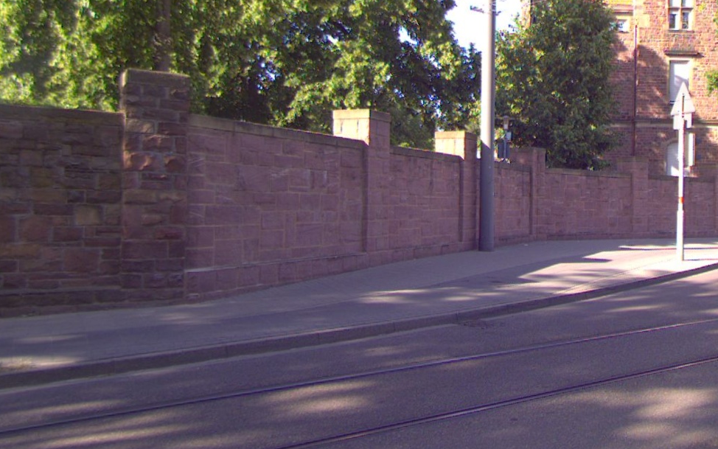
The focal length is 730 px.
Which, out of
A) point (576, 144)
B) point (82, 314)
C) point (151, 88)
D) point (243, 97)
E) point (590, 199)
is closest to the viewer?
point (82, 314)

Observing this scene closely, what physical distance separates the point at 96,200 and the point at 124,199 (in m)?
0.31

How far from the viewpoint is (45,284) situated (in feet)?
30.0

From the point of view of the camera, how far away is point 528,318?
891 cm

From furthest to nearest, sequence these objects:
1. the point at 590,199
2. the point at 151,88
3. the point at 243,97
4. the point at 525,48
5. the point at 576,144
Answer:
the point at 243,97 → the point at 525,48 → the point at 576,144 → the point at 590,199 → the point at 151,88

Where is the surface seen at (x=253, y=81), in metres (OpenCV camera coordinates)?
(-5.38, -7.28, 39.78)

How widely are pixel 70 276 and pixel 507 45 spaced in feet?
66.3

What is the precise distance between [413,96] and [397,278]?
2463cm

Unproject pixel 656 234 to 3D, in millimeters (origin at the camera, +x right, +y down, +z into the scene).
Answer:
(9647, 350, 22406)

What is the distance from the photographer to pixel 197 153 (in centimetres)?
983

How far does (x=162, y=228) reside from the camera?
9577 mm

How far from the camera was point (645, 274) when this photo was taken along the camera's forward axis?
42.1 ft

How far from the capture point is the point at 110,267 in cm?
946

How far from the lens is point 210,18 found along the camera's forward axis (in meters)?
21.1

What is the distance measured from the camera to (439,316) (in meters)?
8.96

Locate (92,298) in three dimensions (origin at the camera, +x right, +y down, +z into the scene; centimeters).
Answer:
(-307, 84, 934)

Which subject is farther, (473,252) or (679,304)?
(473,252)

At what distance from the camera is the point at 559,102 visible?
25628 millimetres

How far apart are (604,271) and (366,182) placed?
4.58 m

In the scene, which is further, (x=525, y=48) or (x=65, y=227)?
(x=525, y=48)

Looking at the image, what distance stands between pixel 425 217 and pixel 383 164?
82.5 inches

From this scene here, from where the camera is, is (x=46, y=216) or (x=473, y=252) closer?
(x=46, y=216)

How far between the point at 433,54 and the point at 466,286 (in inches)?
954
